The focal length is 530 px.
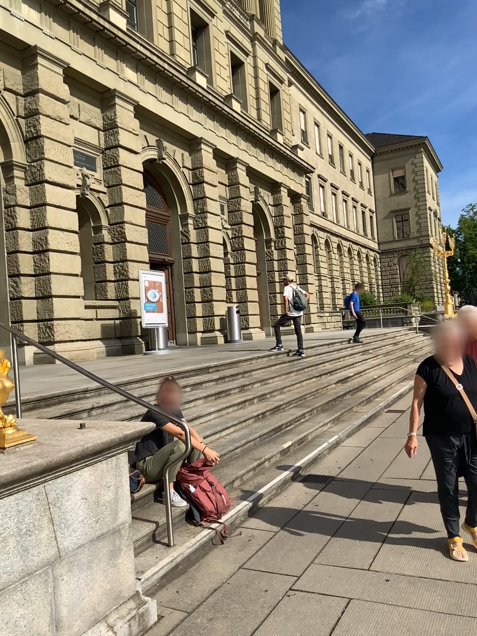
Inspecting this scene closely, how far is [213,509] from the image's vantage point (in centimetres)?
432

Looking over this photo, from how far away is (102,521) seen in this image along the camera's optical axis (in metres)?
2.85

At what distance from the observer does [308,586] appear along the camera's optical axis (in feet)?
10.7

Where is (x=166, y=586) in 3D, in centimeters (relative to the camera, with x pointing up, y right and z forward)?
(-176, -45, 339)

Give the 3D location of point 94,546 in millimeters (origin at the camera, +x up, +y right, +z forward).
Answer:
(-1242, -754, 2791)

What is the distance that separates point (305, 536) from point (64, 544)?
6.76ft

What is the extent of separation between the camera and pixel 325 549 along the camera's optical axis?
3799 millimetres

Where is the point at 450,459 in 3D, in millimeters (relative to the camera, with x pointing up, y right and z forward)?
(-1010, 1443, 3598)

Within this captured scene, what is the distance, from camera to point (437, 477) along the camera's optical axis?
3680 mm

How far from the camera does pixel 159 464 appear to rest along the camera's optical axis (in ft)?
14.1

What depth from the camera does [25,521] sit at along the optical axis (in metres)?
2.41

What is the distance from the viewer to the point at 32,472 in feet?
7.78

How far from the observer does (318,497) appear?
4730mm

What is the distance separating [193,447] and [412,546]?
1814 mm
